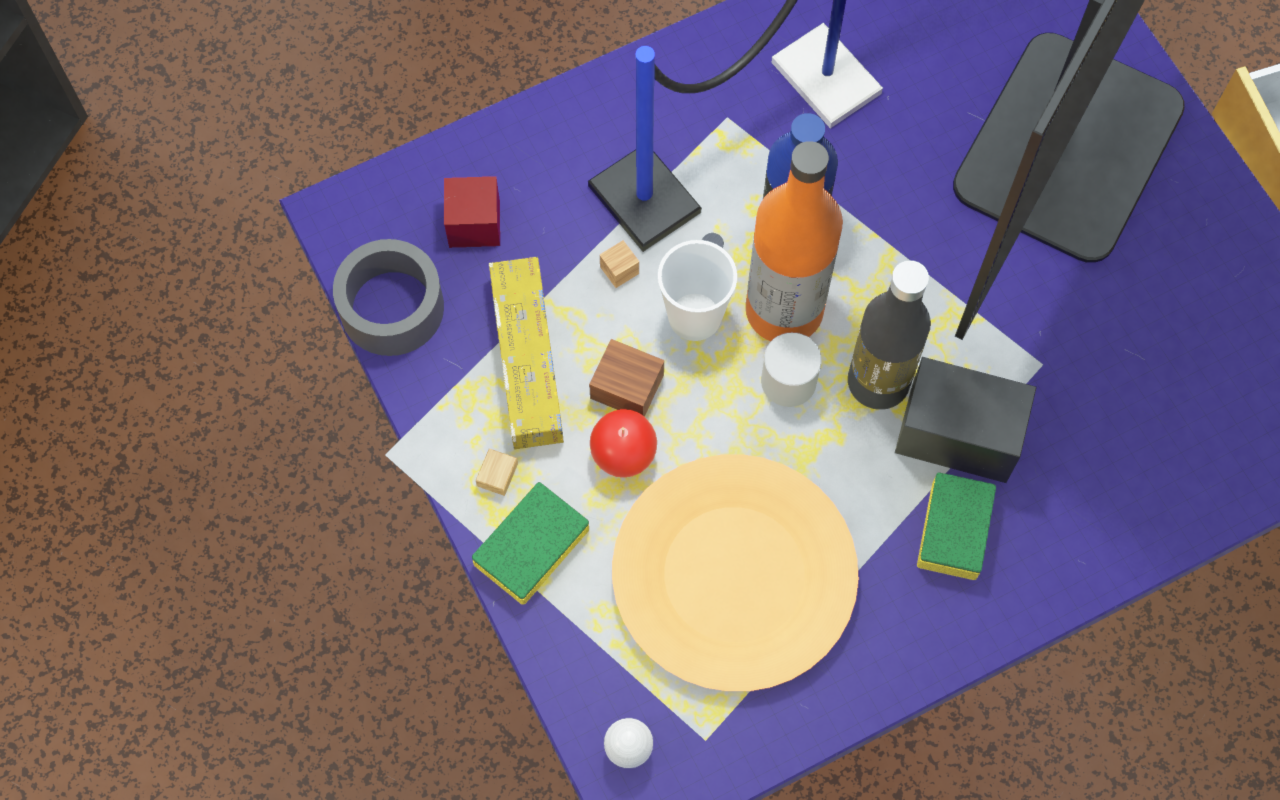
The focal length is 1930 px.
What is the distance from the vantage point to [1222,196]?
6.262 feet

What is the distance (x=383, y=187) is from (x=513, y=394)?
0.901 ft

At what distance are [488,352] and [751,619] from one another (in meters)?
0.360

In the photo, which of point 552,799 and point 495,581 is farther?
point 552,799

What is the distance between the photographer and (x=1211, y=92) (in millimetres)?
2852

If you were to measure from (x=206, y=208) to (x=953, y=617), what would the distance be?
1.452 meters

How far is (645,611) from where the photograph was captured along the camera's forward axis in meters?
1.742

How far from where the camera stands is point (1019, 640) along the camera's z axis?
1745 millimetres

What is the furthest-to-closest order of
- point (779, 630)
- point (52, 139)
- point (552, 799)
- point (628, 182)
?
point (52, 139) → point (552, 799) → point (628, 182) → point (779, 630)

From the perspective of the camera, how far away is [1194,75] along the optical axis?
112.71 inches

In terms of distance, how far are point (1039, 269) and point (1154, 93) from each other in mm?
229

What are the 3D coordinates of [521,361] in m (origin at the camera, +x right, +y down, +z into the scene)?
(-0.111, -0.036, 1.804)

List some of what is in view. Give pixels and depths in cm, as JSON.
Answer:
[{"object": "monitor", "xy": [1092, 157], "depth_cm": 191.3}, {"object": "block", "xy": [496, 472], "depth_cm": 178.5}]

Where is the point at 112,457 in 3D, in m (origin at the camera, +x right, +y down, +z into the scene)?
(-0.721, 0.079, 2.644)

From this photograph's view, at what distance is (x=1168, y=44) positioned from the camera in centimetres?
288.2

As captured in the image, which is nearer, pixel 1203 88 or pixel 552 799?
pixel 552 799

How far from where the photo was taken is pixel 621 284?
6.144 ft

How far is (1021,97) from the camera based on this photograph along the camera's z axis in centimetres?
193.8
